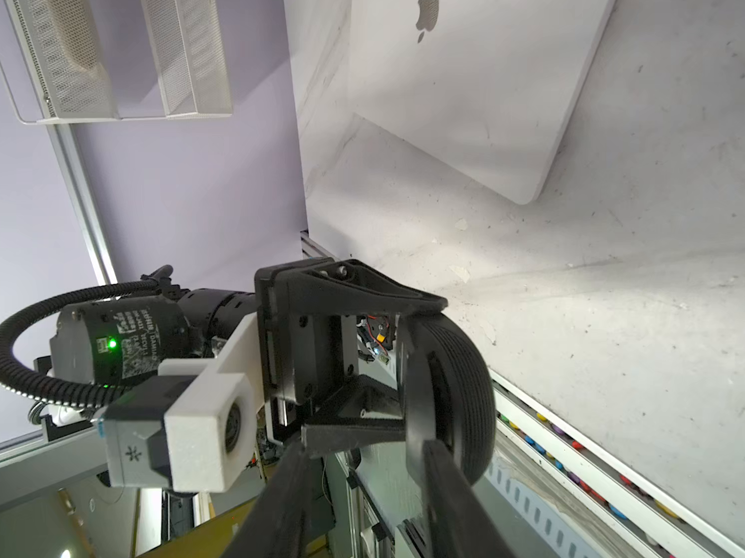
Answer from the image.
### In gripper-forward terms, how far away is the mouse seen at (451, 386) from the tips (m)? Roughly is fine.
Roughly 0.03 m

### Is the gripper to the left of the mouse seen at (451, 386) in the image?
Yes

